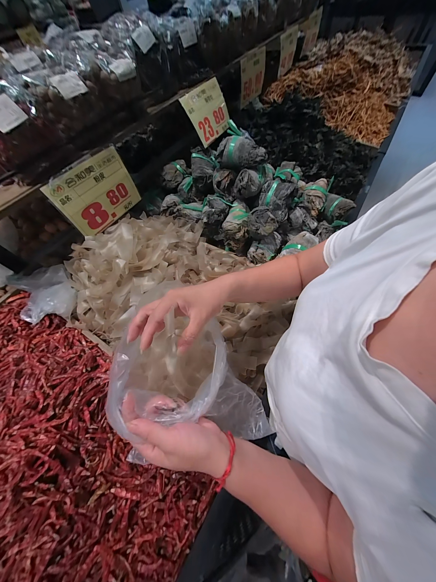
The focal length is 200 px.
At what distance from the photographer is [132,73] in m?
0.460

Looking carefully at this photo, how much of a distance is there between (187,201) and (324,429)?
2.200ft

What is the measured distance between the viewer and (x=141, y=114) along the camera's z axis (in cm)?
55.8

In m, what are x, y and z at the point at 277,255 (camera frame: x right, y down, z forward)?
(0.171, -0.103, 0.570)

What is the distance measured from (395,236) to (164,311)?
0.864ft

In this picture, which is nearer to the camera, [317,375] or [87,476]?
[317,375]

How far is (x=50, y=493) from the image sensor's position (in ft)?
1.056

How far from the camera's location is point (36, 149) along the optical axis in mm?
394

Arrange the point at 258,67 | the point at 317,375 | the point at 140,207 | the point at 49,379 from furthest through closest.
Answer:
the point at 258,67 → the point at 140,207 → the point at 49,379 → the point at 317,375

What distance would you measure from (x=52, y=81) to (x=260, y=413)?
28.61 inches

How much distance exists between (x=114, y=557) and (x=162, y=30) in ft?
3.749

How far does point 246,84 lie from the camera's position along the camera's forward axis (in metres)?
0.822

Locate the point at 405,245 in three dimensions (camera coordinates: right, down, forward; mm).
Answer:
(172, -41, 182)

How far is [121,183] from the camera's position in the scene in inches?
21.44

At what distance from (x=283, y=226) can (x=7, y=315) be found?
788 mm

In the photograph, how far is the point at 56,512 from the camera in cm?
32.3

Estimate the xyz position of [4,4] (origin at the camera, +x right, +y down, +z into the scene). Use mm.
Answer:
(-1358, -1819, 1263)

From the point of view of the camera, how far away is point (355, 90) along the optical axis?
79.7 cm

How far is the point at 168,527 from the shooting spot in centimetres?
34.5

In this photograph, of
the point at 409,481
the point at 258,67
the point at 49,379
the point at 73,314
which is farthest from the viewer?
the point at 258,67

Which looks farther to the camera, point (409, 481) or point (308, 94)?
point (308, 94)

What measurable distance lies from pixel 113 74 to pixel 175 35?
255 mm
